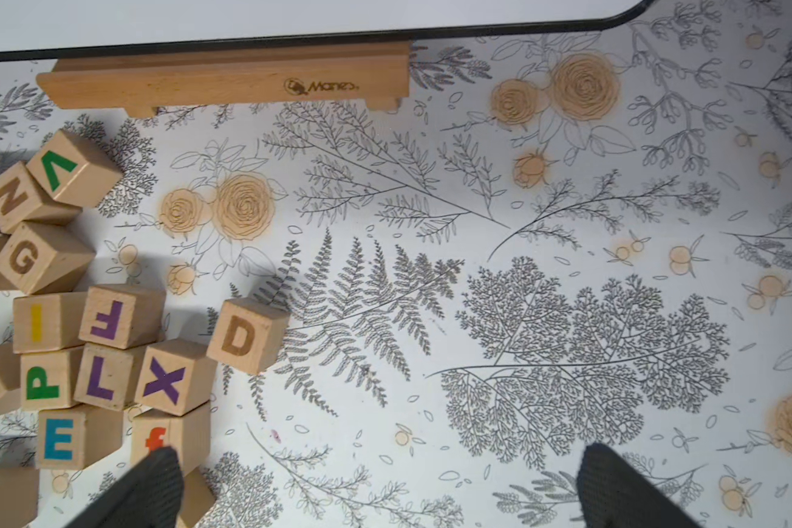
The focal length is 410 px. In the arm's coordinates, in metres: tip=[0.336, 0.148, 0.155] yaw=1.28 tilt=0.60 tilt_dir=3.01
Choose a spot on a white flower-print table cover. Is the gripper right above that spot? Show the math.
White flower-print table cover: pixel (537, 261)
Going straight down, the gripper lands at: (404, 363)
Offset right in the image ~ 0.076 m
Offset up in the image ~ 0.054 m
Image right, in the arm's axes = (cos(yaw), sin(yaw)) = (cos(1.28), sin(1.28)) = (0.287, 0.958)
Image up, in the arm's axes = (-sin(yaw), cos(yaw)) = (-0.958, 0.287)
Move = offset right * image right + offset up * image up = 0.076 * (0.287, 0.958) + 0.054 * (-0.958, 0.287) = (-0.030, 0.088) m
New position = tip + move = (0.336, 0.148) + (-0.030, 0.088) = (0.306, 0.236) m
Distance to move = sqrt((-0.030)**2 + 0.088**2) = 0.093 m
Lined up (within 0.02 m)? 0.093 >= 0.02, so no
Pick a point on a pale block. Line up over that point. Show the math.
Pale block: pixel (124, 310)
Going straight down, the gripper lands at: (404, 363)
Offset right in the image ~ -0.155 m
Offset up in the image ~ 0.027 m
Image right, in the arm's axes = (cos(yaw), sin(yaw)) = (cos(1.28), sin(1.28)) = (0.287, 0.958)
Image up, in the arm's axes = (-sin(yaw), cos(yaw)) = (-0.958, 0.287)
Move = offset right * image right + offset up * image up = -0.155 * (0.287, 0.958) + 0.027 * (-0.958, 0.287) = (-0.070, -0.141) m
New position = tip + move = (0.336, 0.148) + (-0.070, -0.141) = (0.266, 0.007) m
Distance to move = sqrt((-0.070)**2 + (-0.141)**2) = 0.157 m
Lined up already (within 0.02 m)? 0.157 >= 0.02, so no
